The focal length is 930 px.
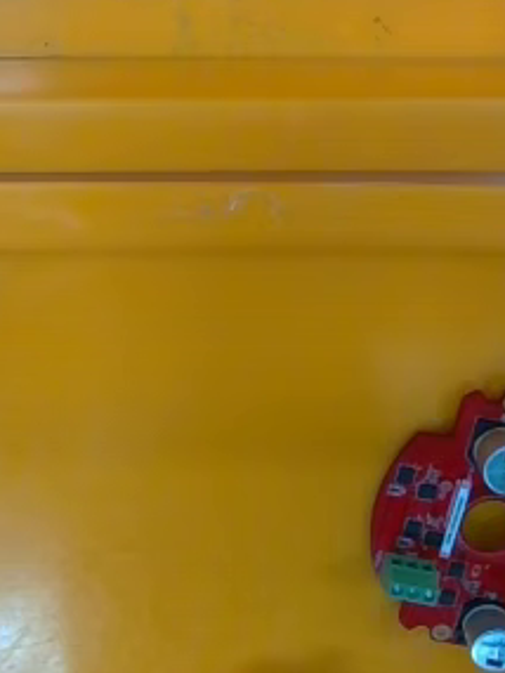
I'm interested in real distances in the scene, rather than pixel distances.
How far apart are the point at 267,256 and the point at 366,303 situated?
0.034m

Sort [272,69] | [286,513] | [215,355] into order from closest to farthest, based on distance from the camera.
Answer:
[272,69] < [215,355] < [286,513]

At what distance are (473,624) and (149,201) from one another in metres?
0.191

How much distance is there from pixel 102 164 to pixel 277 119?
1.48 inches

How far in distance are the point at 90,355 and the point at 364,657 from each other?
147 mm

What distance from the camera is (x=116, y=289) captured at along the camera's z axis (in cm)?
26.9

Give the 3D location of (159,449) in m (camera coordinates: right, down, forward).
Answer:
(-0.029, 0.035, 0.289)

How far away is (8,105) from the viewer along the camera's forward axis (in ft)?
0.615

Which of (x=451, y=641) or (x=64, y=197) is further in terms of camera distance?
(x=451, y=641)

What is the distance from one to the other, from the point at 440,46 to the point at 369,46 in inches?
0.76

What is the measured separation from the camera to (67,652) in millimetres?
310

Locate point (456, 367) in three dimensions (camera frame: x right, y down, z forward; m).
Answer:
(0.061, 0.010, 0.296)

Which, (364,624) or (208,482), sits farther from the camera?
(364,624)

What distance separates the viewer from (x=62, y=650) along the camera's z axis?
12.17 inches

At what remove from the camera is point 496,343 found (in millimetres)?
296

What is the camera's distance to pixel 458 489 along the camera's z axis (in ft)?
0.995

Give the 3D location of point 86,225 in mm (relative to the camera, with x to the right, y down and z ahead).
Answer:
(-36, -24, 198)

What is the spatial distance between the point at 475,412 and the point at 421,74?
103 mm

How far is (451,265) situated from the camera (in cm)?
28.4

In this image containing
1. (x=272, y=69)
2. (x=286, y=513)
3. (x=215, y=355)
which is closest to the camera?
(x=272, y=69)

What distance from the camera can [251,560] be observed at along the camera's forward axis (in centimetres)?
30.8

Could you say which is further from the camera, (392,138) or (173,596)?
(173,596)

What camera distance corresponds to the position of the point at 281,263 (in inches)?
10.82
